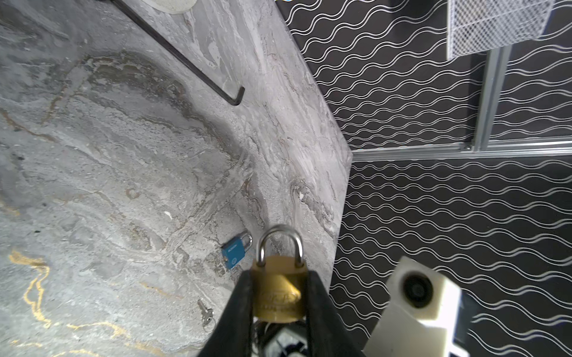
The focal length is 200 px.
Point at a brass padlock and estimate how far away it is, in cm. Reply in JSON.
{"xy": [278, 273], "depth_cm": 8.3}
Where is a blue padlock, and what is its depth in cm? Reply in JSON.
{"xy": [235, 249], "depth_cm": 34.0}
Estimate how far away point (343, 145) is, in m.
0.756
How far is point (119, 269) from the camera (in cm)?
22.8
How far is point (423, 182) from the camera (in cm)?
70.0
